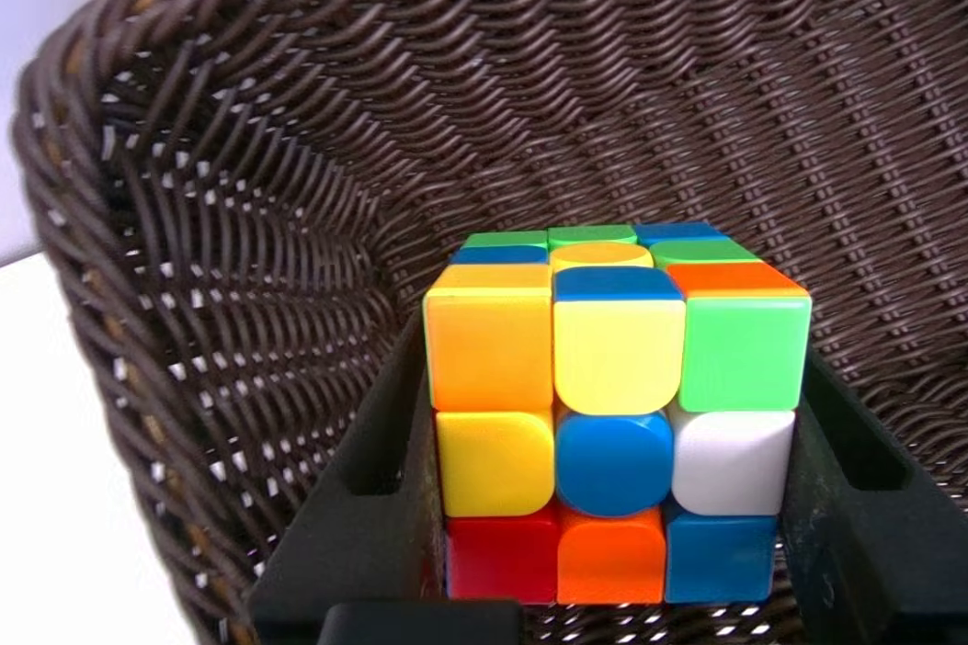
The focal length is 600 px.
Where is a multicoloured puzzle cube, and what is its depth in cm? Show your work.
Pixel: (619, 332)
Edges: (435, 416), (794, 411)
Apparent size = √((794 − 435)² + (416 − 411)²) = 359 px
True size ≈ 6.0 cm
Depth = focal length × true size ÷ apparent size = 600 × 6.0 ÷ 359 = 10.0 cm
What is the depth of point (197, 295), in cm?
13.0
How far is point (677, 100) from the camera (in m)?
0.203
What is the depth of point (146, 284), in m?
0.117
